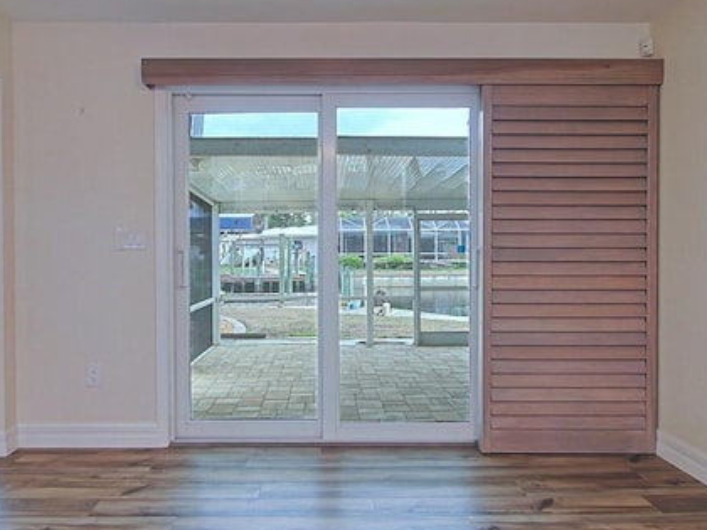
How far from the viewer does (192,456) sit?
3259mm

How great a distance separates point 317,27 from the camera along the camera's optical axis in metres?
3.42

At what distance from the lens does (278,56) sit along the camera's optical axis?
11.1ft

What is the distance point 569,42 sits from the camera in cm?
352

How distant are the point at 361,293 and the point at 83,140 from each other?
1.78 metres

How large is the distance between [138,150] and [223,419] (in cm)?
161

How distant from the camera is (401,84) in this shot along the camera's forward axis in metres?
3.44

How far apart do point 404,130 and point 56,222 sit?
203 cm

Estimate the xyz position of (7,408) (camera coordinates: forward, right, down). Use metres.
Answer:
(3.25, -1.91, 0.79)

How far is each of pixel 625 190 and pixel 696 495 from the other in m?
1.57

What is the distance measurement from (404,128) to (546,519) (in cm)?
217

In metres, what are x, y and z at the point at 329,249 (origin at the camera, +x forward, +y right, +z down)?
(3.54, -0.14, -0.08)

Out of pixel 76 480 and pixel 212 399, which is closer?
pixel 76 480

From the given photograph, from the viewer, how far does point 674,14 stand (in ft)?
11.0

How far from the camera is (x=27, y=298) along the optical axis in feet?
11.0

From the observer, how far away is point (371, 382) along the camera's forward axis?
366 centimetres

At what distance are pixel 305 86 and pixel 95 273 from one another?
1561 mm

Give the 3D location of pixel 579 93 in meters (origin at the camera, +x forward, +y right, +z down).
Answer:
(3.46, 1.21, -0.92)

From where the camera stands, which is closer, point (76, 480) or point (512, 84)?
point (76, 480)

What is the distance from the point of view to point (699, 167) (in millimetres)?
3136
